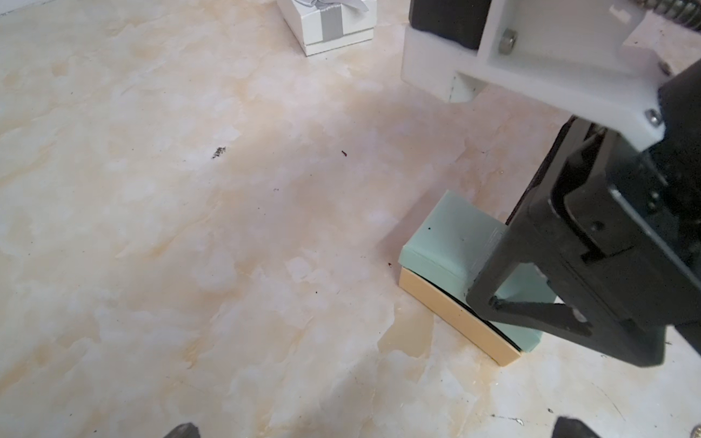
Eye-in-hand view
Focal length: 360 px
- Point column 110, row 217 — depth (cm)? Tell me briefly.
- The camera is separated from point column 110, row 217 by 26.2 cm.
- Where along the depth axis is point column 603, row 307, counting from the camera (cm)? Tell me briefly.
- Seen from the camera, point column 603, row 307 lies at a depth of 11.3 cm.
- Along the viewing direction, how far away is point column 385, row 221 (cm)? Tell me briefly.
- Point column 385, row 221 appears at a camera distance of 25.7 cm.
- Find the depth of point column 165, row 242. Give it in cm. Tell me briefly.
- Point column 165, row 242 is at a depth of 25.0 cm.
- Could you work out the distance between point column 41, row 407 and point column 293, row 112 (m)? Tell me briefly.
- The distance of point column 41, row 407 from point column 293, row 112 is about 0.244 m.
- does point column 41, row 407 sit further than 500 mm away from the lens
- nope
